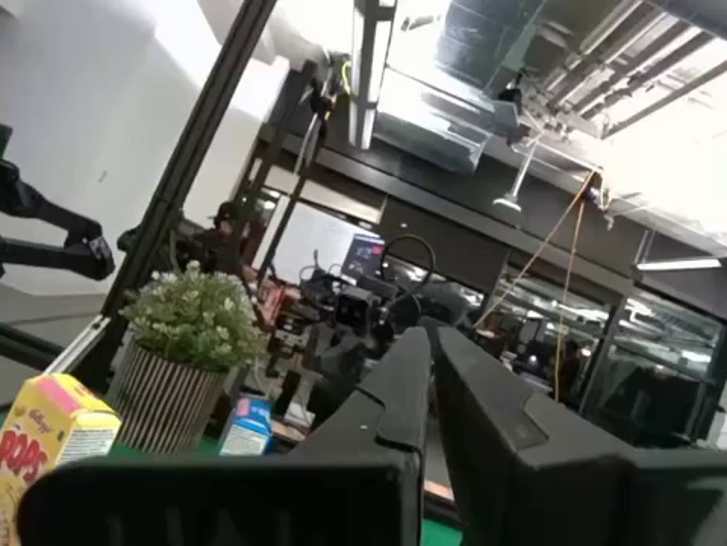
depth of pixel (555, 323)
Approx. 446 cm.
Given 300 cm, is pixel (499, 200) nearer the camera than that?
No.
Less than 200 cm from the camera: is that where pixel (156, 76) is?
No.
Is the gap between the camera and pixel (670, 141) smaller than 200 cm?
No.
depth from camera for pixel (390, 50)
Approx. 256 cm.
